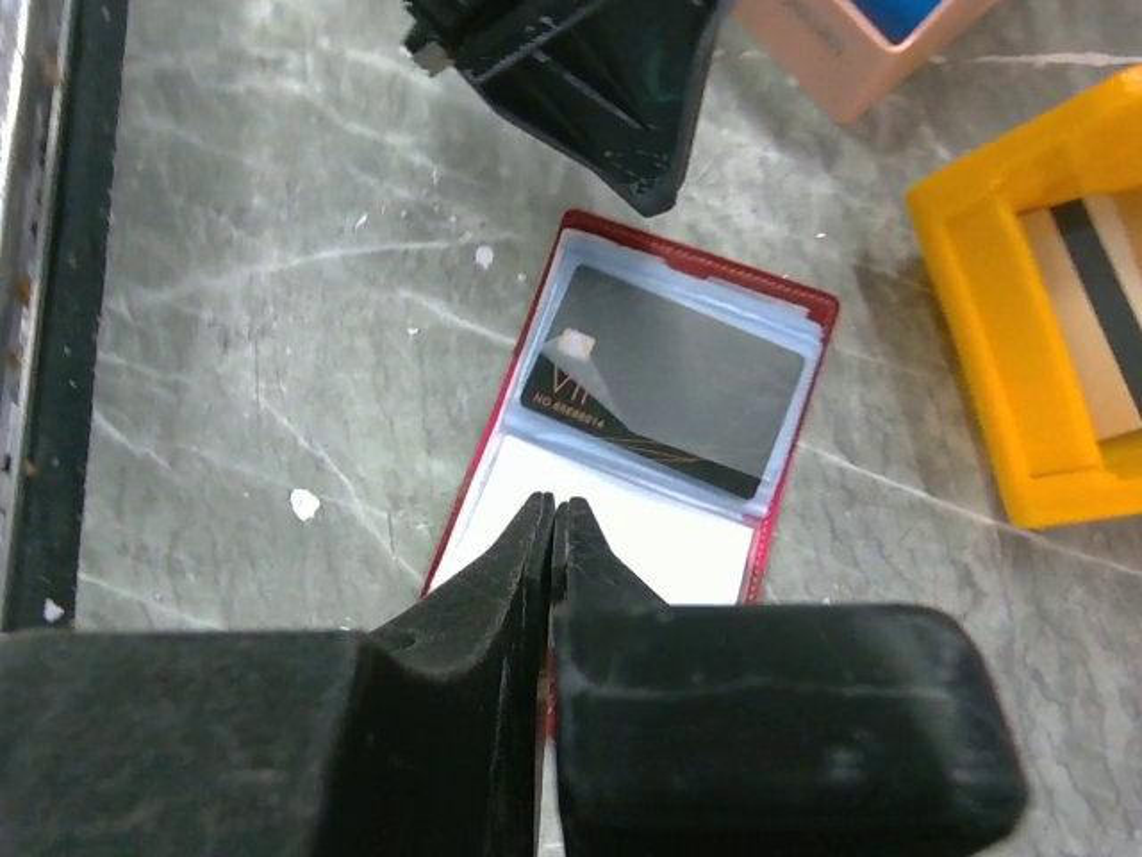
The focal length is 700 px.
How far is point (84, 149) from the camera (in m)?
0.255
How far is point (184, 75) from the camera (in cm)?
25.9
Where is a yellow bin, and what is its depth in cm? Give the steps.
Location: (1060, 477)
Opposite edges: (1024, 127), (1024, 525)
Span in the image = 525 - 127 = 398 px
True span ≈ 12.3 cm
Distance from the camera = focal length · true span / span in the image = 700 · 12.3 / 398 = 21.6 cm
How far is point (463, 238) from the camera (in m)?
0.255
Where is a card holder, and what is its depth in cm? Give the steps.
Location: (655, 393)
Opposite edges: (500, 399), (781, 492)
Span in the image = √((781 - 500)² + (492 - 399)²) = 296 px
True span ≈ 10.1 cm
Distance from the camera = focal length · true span / span in the image = 700 · 10.1 / 296 = 23.9 cm
